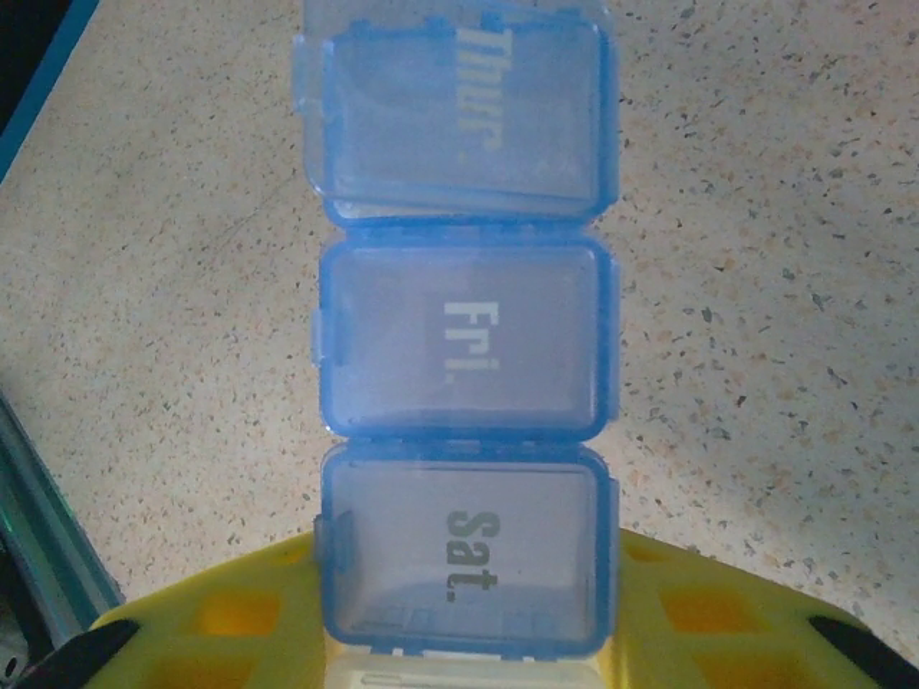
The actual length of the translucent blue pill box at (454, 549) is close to 40 millimeters.
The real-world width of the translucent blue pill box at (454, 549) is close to 27 millimeters.
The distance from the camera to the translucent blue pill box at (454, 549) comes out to 73 millimeters.
